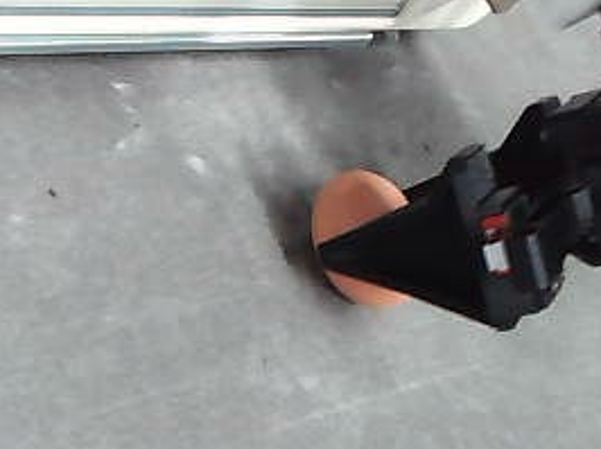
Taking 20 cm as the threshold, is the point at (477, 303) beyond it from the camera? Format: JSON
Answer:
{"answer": true}
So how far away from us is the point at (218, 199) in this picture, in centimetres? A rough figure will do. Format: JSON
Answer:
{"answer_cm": 43}
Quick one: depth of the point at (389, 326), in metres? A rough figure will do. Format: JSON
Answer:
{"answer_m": 0.45}
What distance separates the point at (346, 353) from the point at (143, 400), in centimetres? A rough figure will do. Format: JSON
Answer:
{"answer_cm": 10}
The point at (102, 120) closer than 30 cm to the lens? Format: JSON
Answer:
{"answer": false}
